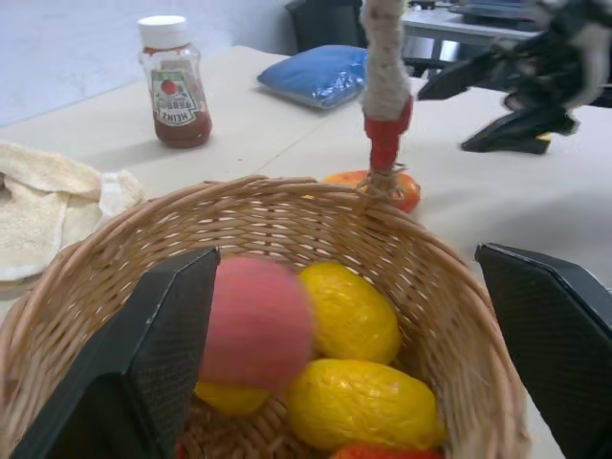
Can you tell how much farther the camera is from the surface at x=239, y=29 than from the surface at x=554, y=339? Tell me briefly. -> Taking the surface at x=554, y=339 as the reference, the surface at x=239, y=29 is farther away by 75.4cm.
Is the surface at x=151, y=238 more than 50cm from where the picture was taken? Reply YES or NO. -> NO
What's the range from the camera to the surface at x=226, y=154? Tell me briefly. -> Relative to the camera, the surface at x=226, y=154 sits at a depth of 44.6cm.
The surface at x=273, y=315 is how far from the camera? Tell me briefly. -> The depth of the surface at x=273, y=315 is 17.4cm.
